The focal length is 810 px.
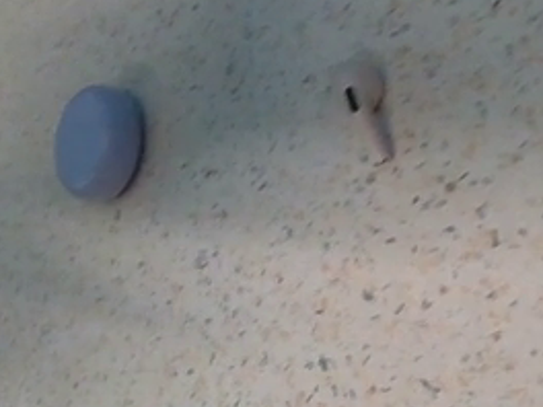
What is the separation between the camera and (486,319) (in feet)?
0.674

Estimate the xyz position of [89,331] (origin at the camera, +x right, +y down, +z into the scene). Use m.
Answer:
(-0.079, 0.056, 0.349)

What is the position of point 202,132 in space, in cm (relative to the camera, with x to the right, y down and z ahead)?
(-2.6, -2.7, 30.9)

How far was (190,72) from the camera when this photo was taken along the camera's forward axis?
1.054 feet

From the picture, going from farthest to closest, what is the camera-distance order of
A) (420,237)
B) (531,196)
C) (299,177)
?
(299,177), (420,237), (531,196)

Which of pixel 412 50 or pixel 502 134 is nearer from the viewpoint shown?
pixel 502 134

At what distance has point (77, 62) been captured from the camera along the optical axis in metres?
0.394

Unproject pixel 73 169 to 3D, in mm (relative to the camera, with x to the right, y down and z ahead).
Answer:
(-83, -14, 339)

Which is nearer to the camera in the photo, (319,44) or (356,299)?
(356,299)

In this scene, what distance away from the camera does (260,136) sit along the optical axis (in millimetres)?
284

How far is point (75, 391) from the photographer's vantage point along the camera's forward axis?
0.351 m

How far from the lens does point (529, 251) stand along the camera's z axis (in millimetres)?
199

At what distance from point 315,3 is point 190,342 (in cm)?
12.8

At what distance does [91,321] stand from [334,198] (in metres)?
0.147

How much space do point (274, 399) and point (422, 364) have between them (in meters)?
0.060

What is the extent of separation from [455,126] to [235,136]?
3.77 inches

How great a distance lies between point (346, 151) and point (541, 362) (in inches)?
3.59

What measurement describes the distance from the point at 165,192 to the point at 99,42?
3.88 inches

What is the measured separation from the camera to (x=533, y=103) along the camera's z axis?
205 mm

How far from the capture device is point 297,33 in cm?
27.7

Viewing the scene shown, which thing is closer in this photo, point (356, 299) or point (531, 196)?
point (531, 196)

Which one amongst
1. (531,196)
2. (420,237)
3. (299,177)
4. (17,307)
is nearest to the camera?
(531,196)

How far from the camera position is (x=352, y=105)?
0.234 metres
